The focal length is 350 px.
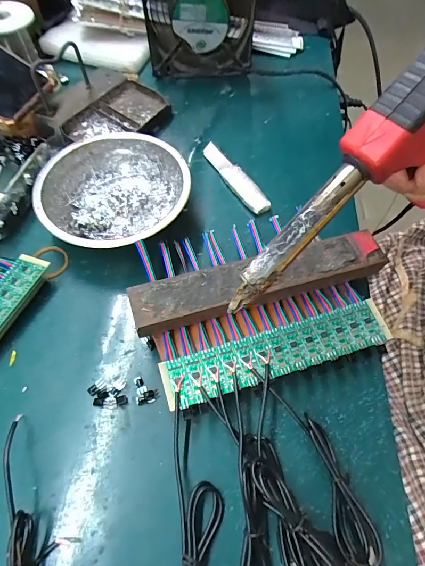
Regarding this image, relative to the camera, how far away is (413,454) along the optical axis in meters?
0.304

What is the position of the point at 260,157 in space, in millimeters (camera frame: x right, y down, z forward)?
(50, -132, 369)

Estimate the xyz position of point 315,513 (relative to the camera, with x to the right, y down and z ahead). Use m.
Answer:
(0.062, 0.139, 0.212)

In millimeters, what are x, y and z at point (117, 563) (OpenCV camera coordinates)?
(-54, 160, 201)

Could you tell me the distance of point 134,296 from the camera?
9.51 inches

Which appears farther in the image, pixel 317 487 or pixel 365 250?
pixel 365 250

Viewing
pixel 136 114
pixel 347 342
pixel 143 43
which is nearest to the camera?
pixel 347 342

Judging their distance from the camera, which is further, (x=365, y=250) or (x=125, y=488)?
(x=365, y=250)

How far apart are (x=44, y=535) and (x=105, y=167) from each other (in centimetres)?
29.6

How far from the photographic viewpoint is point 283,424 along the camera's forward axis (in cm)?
23.8

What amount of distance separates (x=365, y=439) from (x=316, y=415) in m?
0.034

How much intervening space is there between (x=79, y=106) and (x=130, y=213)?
0.174 metres

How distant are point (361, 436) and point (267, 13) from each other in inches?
21.41

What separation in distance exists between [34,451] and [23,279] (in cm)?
12.7

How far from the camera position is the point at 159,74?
0.438 metres

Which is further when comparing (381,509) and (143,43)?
(143,43)

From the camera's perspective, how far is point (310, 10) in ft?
1.624

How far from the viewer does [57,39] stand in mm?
473

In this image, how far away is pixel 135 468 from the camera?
0.741 ft

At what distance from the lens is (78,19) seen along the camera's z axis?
1.531ft

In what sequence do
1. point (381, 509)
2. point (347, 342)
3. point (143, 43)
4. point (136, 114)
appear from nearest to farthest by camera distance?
point (381, 509) < point (347, 342) < point (136, 114) < point (143, 43)

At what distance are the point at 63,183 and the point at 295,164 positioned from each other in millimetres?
228

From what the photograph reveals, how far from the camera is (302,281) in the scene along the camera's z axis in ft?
0.832
